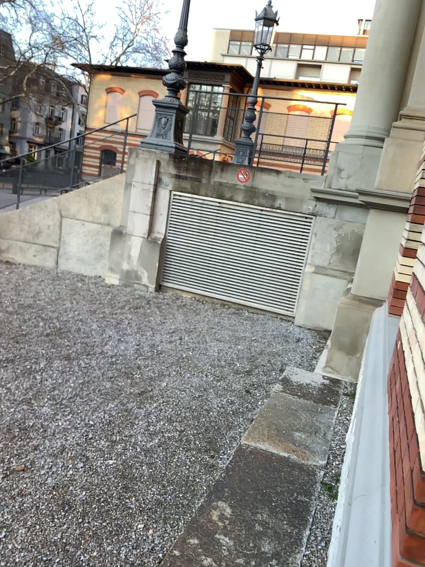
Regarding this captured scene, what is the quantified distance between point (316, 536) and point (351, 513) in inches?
43.3

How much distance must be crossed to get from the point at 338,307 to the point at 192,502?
9.44ft

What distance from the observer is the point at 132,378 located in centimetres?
417

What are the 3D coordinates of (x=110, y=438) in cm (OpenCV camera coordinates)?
(-67, 106, 313)

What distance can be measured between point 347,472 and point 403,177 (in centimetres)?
349

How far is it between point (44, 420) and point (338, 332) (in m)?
3.02

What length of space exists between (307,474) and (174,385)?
4.96 feet

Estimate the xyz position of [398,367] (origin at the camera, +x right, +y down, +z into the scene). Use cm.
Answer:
(89, 43, 225)

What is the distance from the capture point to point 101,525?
235 centimetres

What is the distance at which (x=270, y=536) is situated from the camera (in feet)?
7.91

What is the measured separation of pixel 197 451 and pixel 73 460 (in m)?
0.80

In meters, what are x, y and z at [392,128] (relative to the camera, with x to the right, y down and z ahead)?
(1.77, -1.46, 4.66)

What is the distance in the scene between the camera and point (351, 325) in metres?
4.86

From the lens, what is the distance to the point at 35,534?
7.32ft

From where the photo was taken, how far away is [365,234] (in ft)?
16.0

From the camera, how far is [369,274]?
4.84 m

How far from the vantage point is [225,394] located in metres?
4.16

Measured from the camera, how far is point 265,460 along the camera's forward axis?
3.11 metres
